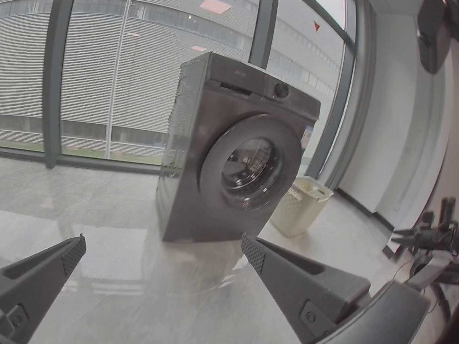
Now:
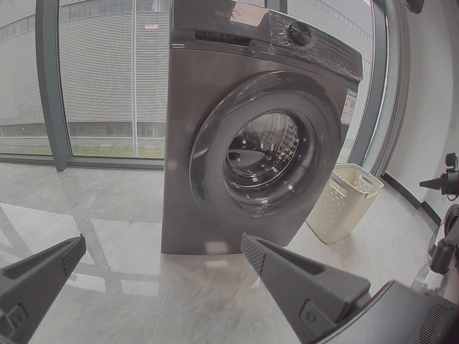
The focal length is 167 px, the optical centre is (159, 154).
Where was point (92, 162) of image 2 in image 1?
[83, 162]
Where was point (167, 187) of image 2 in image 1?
[180, 188]
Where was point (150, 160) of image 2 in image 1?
[140, 164]
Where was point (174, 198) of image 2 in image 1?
[183, 194]
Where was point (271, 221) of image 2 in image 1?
[246, 215]
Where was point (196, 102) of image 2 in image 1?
[212, 128]
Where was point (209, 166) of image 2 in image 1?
[211, 173]
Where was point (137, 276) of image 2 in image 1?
[144, 262]
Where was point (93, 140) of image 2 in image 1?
[86, 141]
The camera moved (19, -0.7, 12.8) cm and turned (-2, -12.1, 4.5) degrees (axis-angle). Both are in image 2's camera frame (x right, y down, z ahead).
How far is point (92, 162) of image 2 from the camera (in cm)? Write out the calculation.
In image 1: (83, 162)
Lens distortion: too large to triangulate
Depth ≈ 122.6 cm
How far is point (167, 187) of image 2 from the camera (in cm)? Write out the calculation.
In image 1: (180, 188)
Lens distortion: small
Without the rotation = (180, 188) rotated by (2, 12.1, -4.5) degrees = (220, 180)
Parallax in x = 220 - 167 = 53 px
Pixels from centre = 220 - 159 = 61 px
Depth = (focal length · move right - pixels from centre · move ahead) / parallax = (167 · 19 - 61 · 12.8) / 53 = (3173 - 780.8) / 53 = 2392.2 / 53 = 45.1 cm
